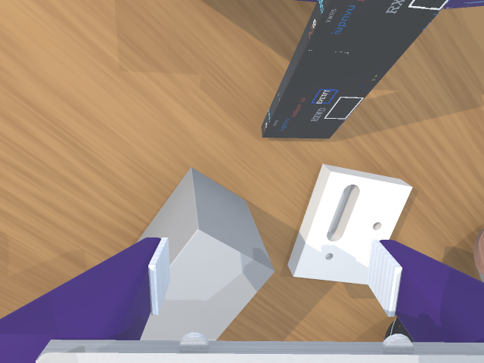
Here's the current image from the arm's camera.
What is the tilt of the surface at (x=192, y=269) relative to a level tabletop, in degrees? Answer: 0
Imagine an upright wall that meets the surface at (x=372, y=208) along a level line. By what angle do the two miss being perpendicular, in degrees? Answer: 0
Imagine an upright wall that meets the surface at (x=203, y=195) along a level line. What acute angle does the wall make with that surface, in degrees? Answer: 0
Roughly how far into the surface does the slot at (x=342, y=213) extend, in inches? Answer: 0.5
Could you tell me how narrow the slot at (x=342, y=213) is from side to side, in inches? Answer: 0.5
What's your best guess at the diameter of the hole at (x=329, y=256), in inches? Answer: 0.2
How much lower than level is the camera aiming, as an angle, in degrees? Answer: 65
